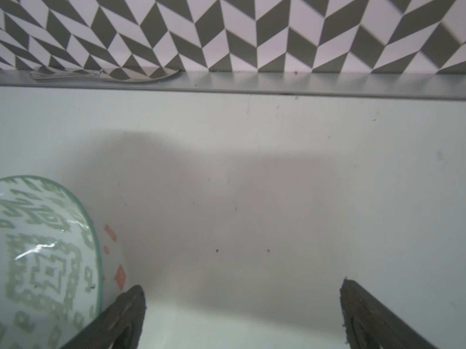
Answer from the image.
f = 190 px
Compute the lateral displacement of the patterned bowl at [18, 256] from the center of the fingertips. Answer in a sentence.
The lateral shift required before the jaws line up with the patterned bowl at [18, 256] is 5.7 inches to the left.
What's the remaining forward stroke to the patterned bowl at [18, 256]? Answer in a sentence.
To be level with the patterned bowl at [18, 256], the gripper must still advance 1.3 inches.
